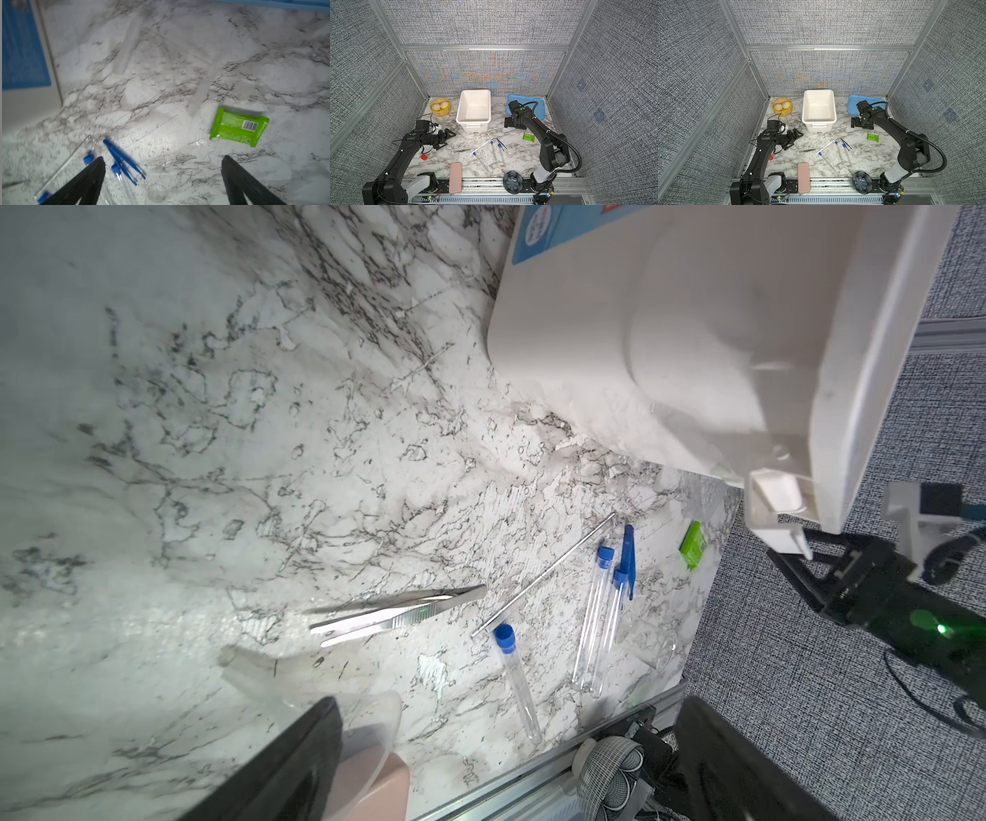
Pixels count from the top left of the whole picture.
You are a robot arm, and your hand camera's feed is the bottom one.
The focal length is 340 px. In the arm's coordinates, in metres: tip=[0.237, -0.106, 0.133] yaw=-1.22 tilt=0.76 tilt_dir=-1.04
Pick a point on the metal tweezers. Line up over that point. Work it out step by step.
Metal tweezers: pixel (400, 610)
Spot straight below the gripper: (337, 562)
Gap right in the picture ~ 0.031 m
Gap up in the picture ~ -0.040 m
Picture right, in the arm's axes = (cos(yaw), sin(yaw)) = (cos(-1.22), sin(-1.22)) = (0.344, -0.939)
Picture up, in the arm's axes = (-sin(yaw), cos(yaw)) = (0.939, 0.344)
Move = gap right * picture right + gap up * picture up = 0.031 * (0.344, -0.939) + (-0.040) * (0.939, 0.344) = (-0.027, -0.043) m
Target = tip + move = (0.237, -0.106) + (-0.027, -0.043) = (0.210, -0.149) m
Length of the move = sqrt((-0.027)**2 + (-0.043)**2) = 0.051 m
Lined up already (within 0.02 m)? 0.051 >= 0.02, so no
